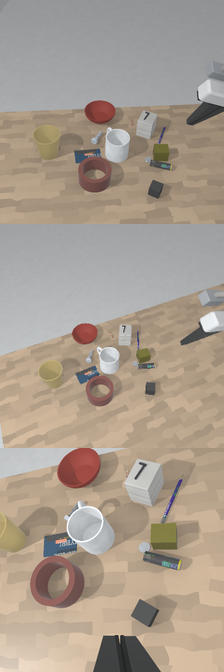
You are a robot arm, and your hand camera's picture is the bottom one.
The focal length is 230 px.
Quick sanity check: is the mug at column 88, row 528 closer than 80 cm to the end effector tips? -> Yes
How far does the arm still need to advance before the fingertips are even with the battery, in centimeters? Digits only. -> 31.3
If the end effector travels 40 cm straight along where it's pointed, does it stop short of the cube at column 145, row 613? -> No
Does pointing the jaws straight at the box at column 145, row 482 require an upward or a downward shift in the gripper camera image? -> up
